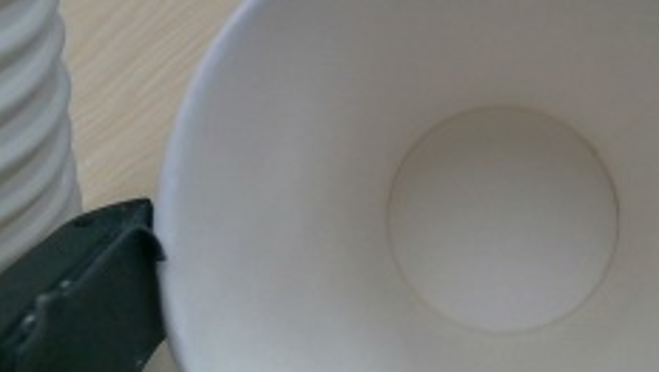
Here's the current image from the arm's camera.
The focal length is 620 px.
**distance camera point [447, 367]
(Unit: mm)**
approx. 112 mm

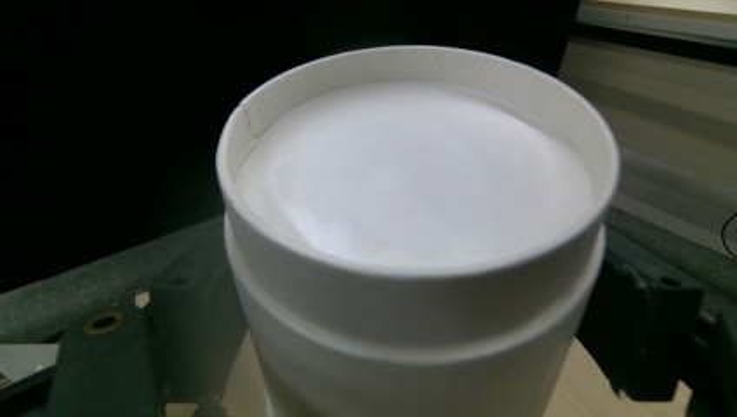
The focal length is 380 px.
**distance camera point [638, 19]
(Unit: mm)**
approx. 1241 mm

